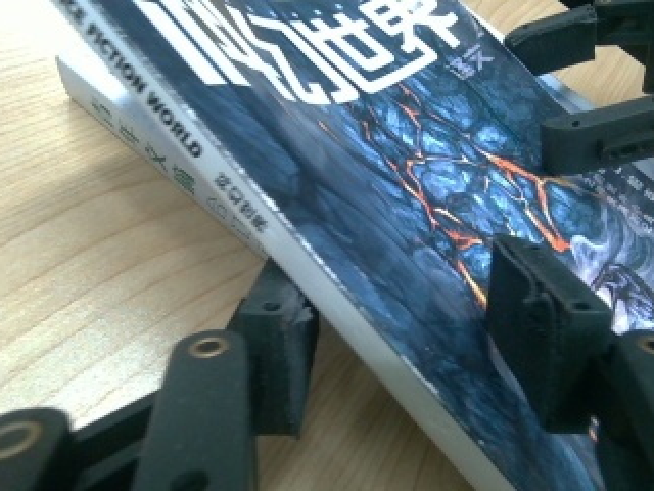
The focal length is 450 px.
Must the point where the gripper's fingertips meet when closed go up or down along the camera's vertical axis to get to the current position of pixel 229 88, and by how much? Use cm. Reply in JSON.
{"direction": "up", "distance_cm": 4.1}

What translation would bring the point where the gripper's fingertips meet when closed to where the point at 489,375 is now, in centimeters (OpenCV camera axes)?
(1.7, 2.0, -2.1)

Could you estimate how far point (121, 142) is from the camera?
149mm

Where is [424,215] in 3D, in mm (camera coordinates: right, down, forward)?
(29, -9, 130)

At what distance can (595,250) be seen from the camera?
153 millimetres

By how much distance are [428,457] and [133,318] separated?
0.09 m

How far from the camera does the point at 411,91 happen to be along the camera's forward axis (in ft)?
0.53

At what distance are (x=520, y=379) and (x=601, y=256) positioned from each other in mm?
98

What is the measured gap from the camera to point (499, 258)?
0.09 meters

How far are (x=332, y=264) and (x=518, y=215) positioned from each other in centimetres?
9.4

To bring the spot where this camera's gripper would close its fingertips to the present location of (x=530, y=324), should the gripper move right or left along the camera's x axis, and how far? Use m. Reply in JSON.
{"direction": "right", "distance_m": 0.018}

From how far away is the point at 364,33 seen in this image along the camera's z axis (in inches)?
6.60

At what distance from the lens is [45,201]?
0.430 feet

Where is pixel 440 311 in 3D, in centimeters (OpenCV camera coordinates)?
(2.5, 1.4, 9.5)

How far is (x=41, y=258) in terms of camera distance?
0.12m

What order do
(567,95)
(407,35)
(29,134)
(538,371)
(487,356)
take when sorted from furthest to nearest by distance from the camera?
1. (567,95)
2. (407,35)
3. (29,134)
4. (487,356)
5. (538,371)

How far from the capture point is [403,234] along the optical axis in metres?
0.11

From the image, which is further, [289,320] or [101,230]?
[101,230]

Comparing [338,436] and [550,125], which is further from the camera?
[550,125]

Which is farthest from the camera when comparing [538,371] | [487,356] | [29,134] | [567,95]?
[567,95]

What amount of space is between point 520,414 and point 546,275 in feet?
0.10

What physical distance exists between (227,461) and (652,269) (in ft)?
0.56

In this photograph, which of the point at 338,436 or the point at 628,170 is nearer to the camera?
the point at 338,436

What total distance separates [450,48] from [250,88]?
0.12 m

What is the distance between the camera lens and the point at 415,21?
0.18 meters

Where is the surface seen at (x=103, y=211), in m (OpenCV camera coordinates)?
(-0.065, -0.010, 0.134)

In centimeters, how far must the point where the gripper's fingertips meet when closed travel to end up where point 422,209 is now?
2.9
